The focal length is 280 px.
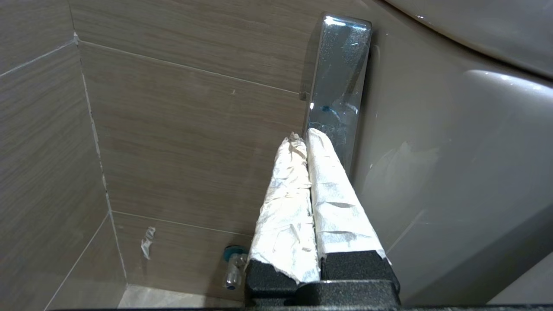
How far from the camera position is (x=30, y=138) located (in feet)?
1.179

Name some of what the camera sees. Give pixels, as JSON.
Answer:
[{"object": "chrome flush lever", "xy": [339, 82]}]

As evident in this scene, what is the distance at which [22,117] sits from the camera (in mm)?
341
